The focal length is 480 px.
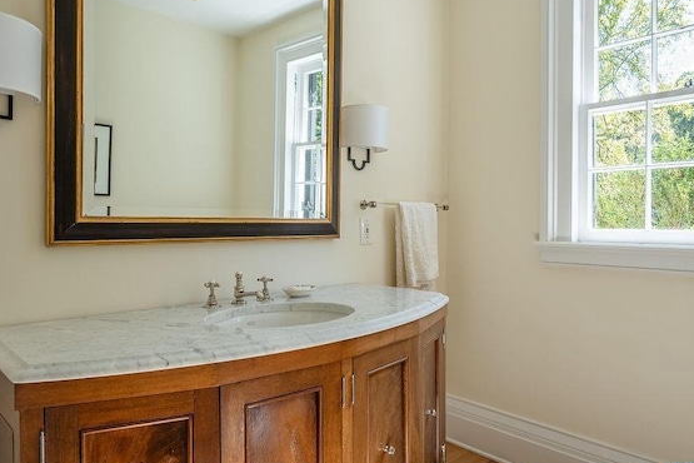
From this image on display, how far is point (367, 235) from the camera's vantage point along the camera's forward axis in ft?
7.20

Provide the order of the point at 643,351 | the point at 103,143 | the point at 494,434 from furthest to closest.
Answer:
the point at 494,434 > the point at 643,351 > the point at 103,143

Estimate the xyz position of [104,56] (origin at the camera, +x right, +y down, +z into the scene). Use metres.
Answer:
(-0.70, -0.51, 1.43)

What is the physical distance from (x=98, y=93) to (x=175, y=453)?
3.33 feet

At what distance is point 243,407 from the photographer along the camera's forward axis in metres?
1.09

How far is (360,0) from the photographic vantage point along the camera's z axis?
218 centimetres

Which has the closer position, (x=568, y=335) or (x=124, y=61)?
(x=124, y=61)

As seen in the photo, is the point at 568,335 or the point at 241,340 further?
the point at 568,335

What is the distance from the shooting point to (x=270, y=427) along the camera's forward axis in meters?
1.15

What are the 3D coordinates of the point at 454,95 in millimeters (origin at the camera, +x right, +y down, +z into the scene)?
(584, -736, 2618)

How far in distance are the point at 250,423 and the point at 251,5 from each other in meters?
1.44

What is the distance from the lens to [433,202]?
8.41ft

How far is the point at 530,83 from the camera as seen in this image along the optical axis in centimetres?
228

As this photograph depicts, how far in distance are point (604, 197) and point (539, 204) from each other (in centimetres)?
27

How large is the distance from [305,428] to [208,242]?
74 cm

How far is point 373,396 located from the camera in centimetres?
138

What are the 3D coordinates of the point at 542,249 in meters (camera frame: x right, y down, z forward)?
(0.90, 0.08, 2.21)

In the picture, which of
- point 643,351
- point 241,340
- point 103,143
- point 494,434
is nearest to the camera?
point 241,340

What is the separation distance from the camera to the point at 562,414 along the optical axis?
2177mm

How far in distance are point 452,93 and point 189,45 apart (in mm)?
1491

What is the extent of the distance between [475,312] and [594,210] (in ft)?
2.53

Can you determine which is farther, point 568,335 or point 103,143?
point 568,335

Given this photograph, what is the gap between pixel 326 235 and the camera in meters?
2.01
